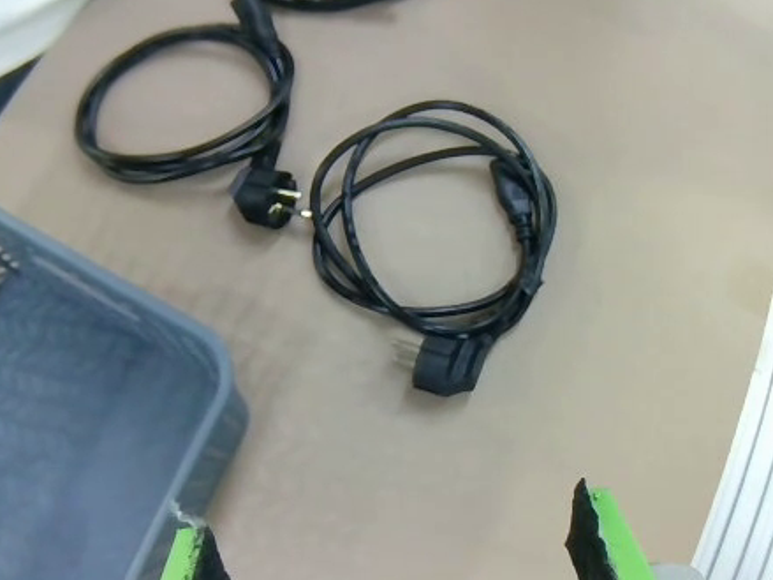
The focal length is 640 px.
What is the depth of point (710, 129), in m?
0.454
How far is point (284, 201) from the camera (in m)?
0.381
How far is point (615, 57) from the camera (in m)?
0.458
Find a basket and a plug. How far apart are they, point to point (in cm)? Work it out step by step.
Basket: at (41, 416), depth: about 36.4 cm
Plug: at (263, 191), depth: about 37.6 cm
Offset in the image plane: about 20.3 cm
Depth offset = 37.6 - 36.4 = 1.2 cm
Distance = sqrt(offset in the image plane^2 + depth offset^2) = sqrt(20.3^2 + 1.2^2) = 20.3 cm
